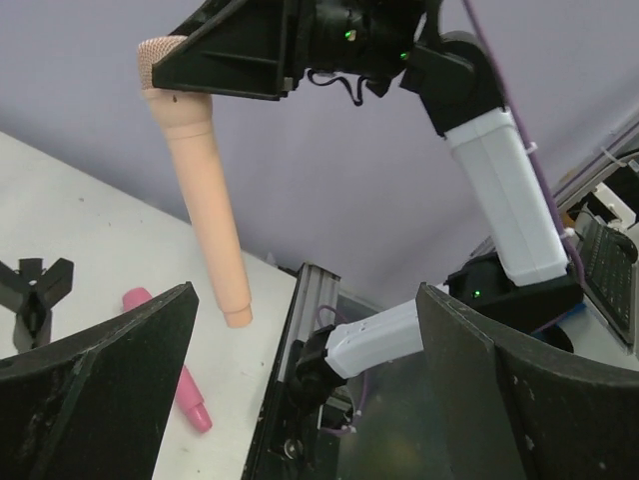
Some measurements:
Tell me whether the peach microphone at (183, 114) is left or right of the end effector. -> Left
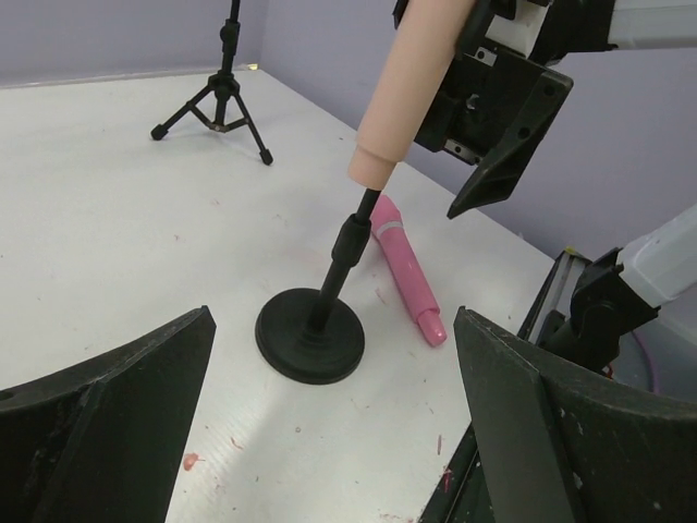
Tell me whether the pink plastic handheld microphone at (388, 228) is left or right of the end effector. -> Right
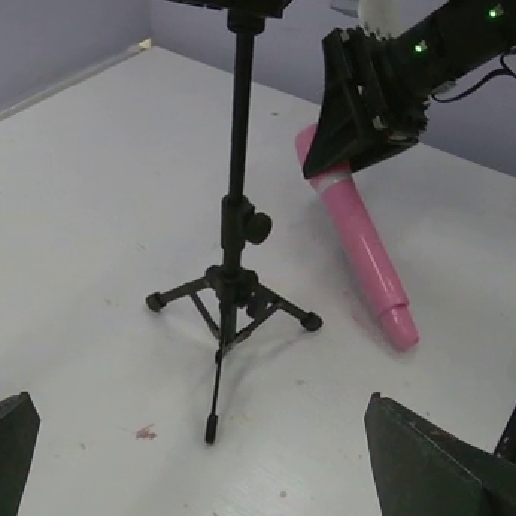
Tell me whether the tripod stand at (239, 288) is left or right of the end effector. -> Right
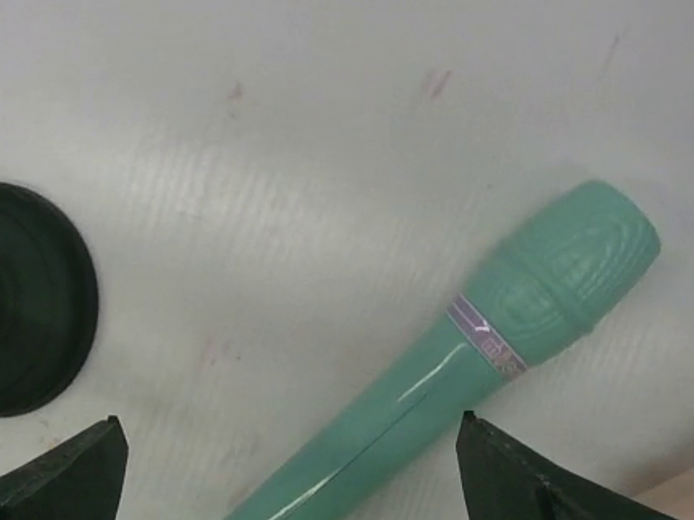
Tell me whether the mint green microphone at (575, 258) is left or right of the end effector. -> Right
